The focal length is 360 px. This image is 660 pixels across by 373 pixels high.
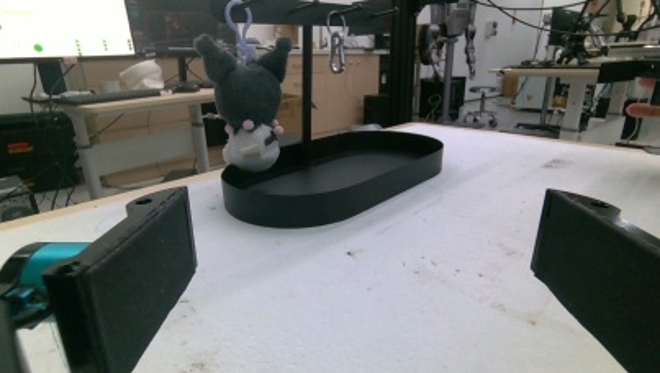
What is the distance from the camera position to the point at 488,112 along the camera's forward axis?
4105 millimetres

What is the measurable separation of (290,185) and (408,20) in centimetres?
124.1

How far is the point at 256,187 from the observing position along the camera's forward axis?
15.47 inches

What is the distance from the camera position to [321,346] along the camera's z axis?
177mm

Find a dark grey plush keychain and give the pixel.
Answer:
(249, 98)

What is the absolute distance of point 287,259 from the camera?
0.25 meters

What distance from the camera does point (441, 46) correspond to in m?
3.51

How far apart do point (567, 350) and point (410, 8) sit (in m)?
1.45

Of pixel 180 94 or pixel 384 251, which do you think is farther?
pixel 180 94

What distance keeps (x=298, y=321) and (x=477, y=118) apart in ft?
13.65

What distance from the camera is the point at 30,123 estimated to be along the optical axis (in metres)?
2.07

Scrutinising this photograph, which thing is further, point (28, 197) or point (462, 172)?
point (28, 197)

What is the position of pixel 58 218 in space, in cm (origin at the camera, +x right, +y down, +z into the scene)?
(-25.4, 3.0, 32.8)

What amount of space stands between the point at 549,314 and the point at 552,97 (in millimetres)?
4010

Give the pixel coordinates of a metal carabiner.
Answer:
(336, 49)

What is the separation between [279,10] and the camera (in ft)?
1.16

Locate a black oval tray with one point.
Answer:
[390,162]

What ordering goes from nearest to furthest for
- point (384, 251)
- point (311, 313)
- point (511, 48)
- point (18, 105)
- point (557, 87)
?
point (311, 313) → point (384, 251) → point (18, 105) → point (557, 87) → point (511, 48)

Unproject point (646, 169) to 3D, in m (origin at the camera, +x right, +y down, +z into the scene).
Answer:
(0.390, -0.021, 0.437)

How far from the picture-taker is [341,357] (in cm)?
17.1
